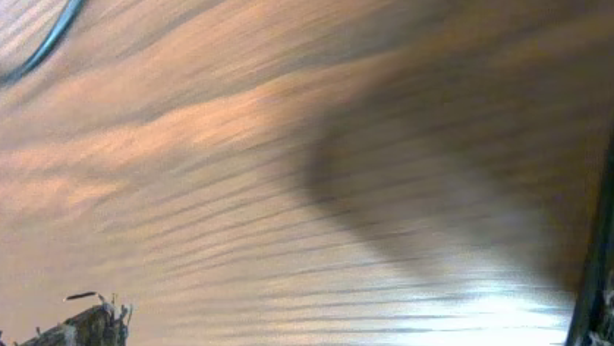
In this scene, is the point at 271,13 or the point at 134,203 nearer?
the point at 271,13

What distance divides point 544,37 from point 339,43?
52 mm

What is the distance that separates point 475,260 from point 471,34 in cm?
5.2

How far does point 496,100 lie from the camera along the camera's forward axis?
0.10 m

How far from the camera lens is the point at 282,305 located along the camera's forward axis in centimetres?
14.4

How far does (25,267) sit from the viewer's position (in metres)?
0.24

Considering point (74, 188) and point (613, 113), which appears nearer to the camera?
point (613, 113)

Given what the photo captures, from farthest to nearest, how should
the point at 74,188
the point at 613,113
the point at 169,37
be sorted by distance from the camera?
the point at 74,188
the point at 169,37
the point at 613,113

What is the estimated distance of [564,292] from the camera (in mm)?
97

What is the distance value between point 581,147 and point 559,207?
13 mm

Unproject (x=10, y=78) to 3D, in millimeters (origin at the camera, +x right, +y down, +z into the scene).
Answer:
(-139, -45, 235)

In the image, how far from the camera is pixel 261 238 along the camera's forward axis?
14.8 centimetres

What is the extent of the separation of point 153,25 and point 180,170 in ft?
0.17

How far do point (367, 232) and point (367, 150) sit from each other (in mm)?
22

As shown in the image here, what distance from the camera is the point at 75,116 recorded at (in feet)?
0.67

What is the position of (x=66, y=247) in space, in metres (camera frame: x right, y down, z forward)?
(-0.104, 0.032, 0.215)

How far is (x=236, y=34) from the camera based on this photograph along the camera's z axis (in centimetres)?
14.9

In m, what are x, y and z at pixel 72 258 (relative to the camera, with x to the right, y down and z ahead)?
(-0.100, 0.037, 0.213)

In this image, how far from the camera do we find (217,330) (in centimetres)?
16.2

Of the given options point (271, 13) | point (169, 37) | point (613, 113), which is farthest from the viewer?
point (169, 37)

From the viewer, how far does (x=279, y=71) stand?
0.14 meters

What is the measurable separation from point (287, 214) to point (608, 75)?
0.292 feet
